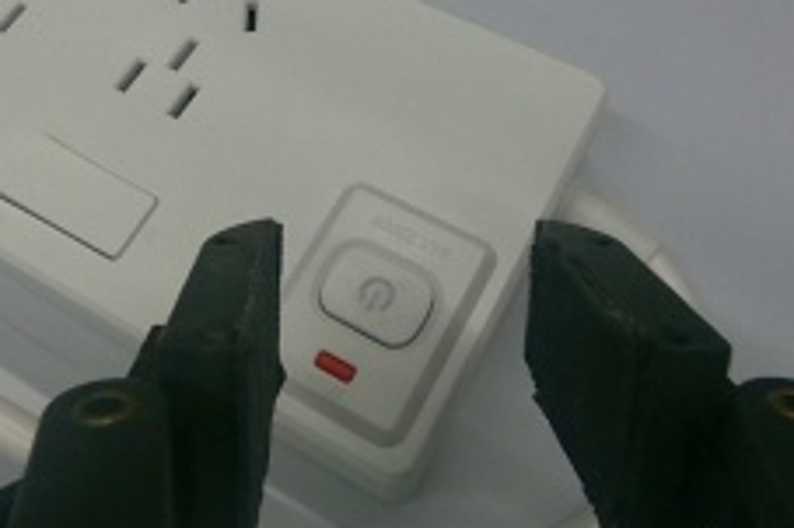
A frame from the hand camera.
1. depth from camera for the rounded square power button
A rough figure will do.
The depth is 13 cm.
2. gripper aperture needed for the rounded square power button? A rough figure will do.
2 cm or so.
